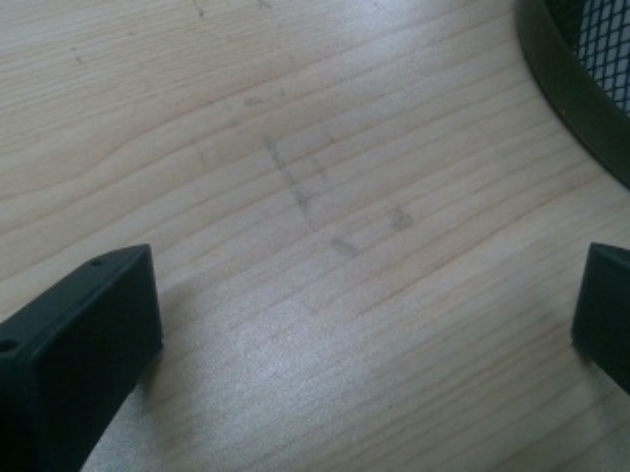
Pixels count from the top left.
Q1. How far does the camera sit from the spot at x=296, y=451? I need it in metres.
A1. 0.091

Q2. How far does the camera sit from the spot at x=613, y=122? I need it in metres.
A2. 0.109

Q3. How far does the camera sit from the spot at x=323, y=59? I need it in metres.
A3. 0.140

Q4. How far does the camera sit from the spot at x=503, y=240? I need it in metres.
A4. 0.111

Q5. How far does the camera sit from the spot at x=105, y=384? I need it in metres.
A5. 0.068

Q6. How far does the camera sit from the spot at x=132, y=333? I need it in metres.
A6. 0.076

